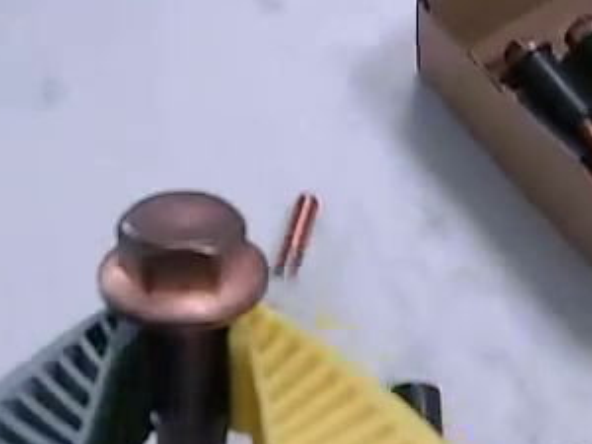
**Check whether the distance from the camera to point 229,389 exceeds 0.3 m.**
no

